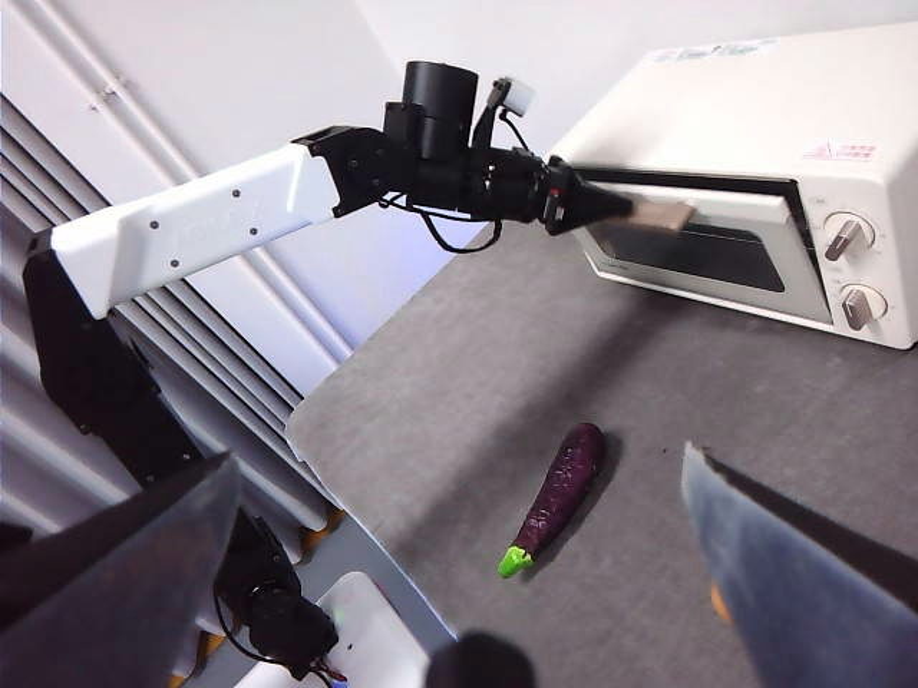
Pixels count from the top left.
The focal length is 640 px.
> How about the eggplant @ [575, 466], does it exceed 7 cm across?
Nope.
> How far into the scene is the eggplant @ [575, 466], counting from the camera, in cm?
61.1
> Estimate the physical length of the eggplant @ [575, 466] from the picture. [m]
0.150
